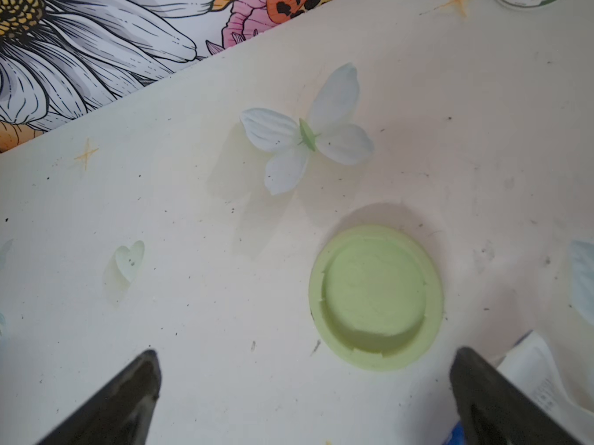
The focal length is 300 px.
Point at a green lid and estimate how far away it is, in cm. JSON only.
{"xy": [376, 288], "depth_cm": 18.8}
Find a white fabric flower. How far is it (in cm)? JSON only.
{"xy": [323, 132], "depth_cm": 23.0}
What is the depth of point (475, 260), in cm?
17.4
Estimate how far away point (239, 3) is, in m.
0.270
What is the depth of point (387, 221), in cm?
19.7
